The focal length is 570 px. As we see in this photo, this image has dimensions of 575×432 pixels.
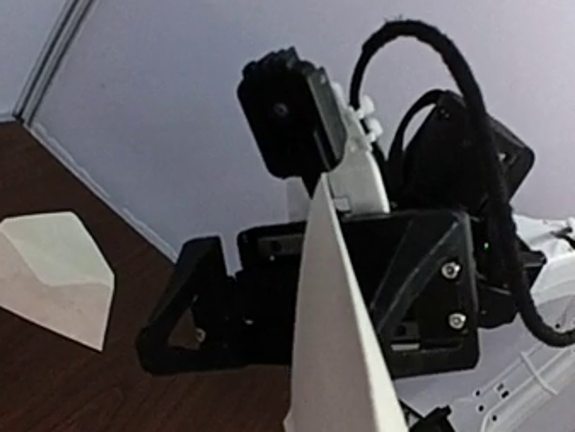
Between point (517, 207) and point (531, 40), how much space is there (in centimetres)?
21.8

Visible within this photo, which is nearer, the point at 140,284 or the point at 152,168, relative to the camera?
the point at 140,284

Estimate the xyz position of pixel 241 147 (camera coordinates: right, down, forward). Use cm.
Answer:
(-6.5, -9.5, 79.7)

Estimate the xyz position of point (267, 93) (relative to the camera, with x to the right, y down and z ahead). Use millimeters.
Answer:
(-9, -50, 233)

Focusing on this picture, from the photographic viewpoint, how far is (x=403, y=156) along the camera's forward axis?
0.323 m

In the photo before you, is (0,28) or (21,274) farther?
(0,28)

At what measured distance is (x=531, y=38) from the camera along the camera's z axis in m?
0.651

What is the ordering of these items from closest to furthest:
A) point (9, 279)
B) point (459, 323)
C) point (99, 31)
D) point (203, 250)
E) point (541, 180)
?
point (459, 323)
point (203, 250)
point (9, 279)
point (541, 180)
point (99, 31)

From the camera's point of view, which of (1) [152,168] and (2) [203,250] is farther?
(1) [152,168]

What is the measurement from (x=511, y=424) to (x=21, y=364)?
483mm

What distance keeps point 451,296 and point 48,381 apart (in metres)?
0.428

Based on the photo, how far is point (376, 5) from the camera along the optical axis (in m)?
0.700

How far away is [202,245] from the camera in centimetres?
26.8

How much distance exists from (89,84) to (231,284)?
2.232 ft

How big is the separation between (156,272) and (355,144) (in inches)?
21.94

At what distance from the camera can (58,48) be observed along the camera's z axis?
825 mm

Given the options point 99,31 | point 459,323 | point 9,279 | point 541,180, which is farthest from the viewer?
point 99,31

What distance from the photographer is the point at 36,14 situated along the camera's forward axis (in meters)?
0.755

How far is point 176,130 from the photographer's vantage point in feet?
2.696

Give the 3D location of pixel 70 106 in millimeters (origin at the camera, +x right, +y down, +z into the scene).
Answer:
(-350, -171, 870)

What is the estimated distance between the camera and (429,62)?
695 millimetres

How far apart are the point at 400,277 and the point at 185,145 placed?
0.665m

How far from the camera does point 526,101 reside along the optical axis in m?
0.671
